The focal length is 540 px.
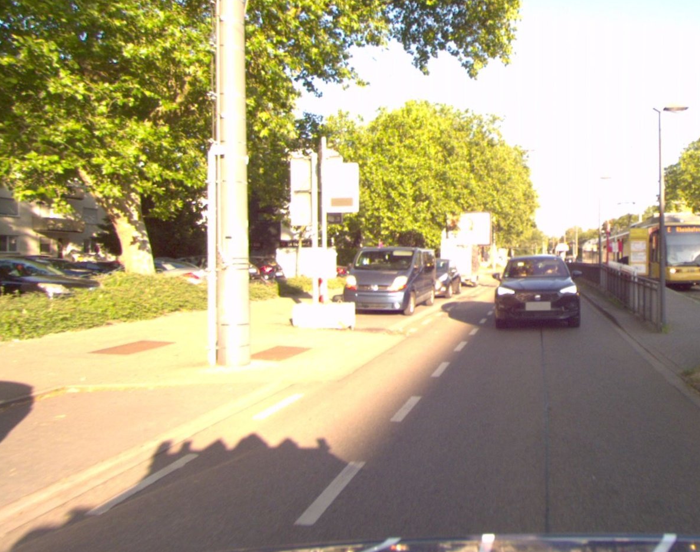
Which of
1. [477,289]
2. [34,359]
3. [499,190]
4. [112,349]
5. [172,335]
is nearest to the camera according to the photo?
[34,359]

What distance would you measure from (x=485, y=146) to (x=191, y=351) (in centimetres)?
3842

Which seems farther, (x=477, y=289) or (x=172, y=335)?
(x=477, y=289)

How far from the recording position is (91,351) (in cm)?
1016

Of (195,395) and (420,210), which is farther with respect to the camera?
(420,210)

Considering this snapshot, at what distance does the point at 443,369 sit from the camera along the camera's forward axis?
8.16 meters

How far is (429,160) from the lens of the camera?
41.1 m

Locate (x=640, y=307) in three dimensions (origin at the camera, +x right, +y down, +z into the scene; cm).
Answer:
(654, 73, 1085)

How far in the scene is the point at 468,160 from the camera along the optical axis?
4777 centimetres

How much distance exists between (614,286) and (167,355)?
1204 cm

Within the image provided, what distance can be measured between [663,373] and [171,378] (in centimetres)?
673

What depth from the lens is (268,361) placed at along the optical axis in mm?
9262

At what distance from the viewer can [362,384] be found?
7554mm

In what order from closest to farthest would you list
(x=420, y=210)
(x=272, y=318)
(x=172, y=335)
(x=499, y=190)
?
(x=172, y=335)
(x=272, y=318)
(x=420, y=210)
(x=499, y=190)

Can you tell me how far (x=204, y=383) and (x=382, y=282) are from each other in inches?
293

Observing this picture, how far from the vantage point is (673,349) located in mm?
8006

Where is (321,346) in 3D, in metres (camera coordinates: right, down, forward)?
(-0.37, 1.32, 10.62)

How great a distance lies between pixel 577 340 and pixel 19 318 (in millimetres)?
9990

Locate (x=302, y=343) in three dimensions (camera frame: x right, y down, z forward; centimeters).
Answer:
(-73, 130, 1092)

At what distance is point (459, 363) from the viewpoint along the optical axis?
8.51 m

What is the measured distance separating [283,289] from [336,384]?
45.3ft

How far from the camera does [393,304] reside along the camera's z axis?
562 inches

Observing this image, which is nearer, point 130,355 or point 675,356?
point 675,356
